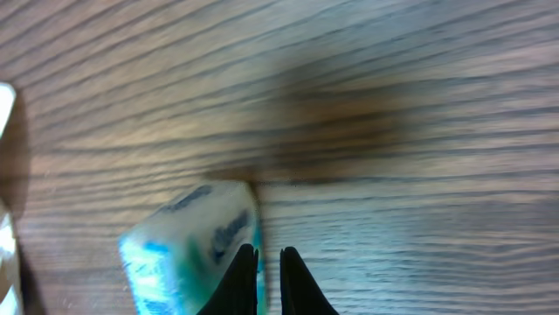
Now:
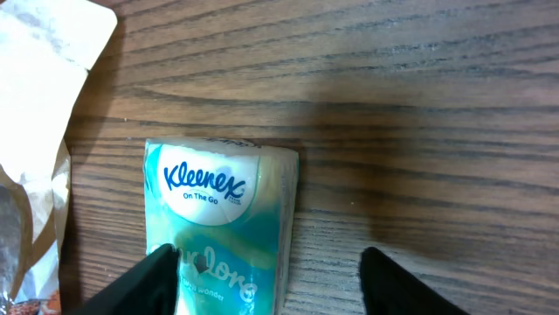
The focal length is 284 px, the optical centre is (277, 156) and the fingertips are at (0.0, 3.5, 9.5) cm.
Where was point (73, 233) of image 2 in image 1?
[28, 277]
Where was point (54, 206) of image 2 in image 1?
[3, 259]
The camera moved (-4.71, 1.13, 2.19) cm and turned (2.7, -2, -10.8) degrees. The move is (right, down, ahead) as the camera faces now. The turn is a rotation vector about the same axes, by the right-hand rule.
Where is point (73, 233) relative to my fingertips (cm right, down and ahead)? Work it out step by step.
Match in image 1: (28, 277)
Lens distortion: small
Corrected for the turn = (28, 277) rotated by (-2.7, 2, 10.8) degrees = (22, 241)
Disparity in x = 22 - 73 = -51 px
Pixels from centre = 22 - 277 = -255 px
Depth = (focal length · move right - pixels from centre · move ahead) / disparity = (284 · (-4.71) - (-255) · 2.19) / (-51) = (-1337.64 - (-558.45)) / (-51) = -779.19 / (-51) = 15.3 cm
Right of the camera = (x - centre x) · depth / focal length = (73 - 277) · 15.3 / 284 = -11.0 cm
Down from the camera = (y - centre y) · depth / focal length = (233 - 156) · 15.3 / 284 = 4.1 cm
From the fingertips = (right, down, depth) - fingertips = (-11.0, 4.1, 15.3) - (0.0, 3.5, 9.5) = (-11.0, 0.6, 5.8) cm
Between the fingers? no
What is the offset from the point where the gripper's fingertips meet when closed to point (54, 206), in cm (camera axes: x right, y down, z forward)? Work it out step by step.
Match in image 1: (3, 259)
Lens distortion: small
Corrected for the turn = (3, 259) rotated by (-2.7, 2, 10.8) degrees = (3, 219)
Disparity in x = 3 - 54 = -51 px
Pixels from centre = 3 - 277 = -274 px
Depth = (focal length · move right - pixels from centre · move ahead) / disparity = (284 · (-4.71) - (-274) · 2.19) / (-51) = (-1337.64 - (-600.06)) / (-51) = -737.58 / (-51) = 14.5 cm
Right of the camera = (x - centre x) · depth / focal length = (54 - 277) · 14.5 / 284 = -11.4 cm
Down from the camera = (y - centre y) · depth / focal length = (206 - 156) · 14.5 / 284 = 2.6 cm
From the fingertips = (right, down, depth) - fingertips = (-11.4, 2.6, 14.5) - (0.0, 3.5, 9.5) = (-11.4, -0.9, 5.0) cm
Between the fingers? no
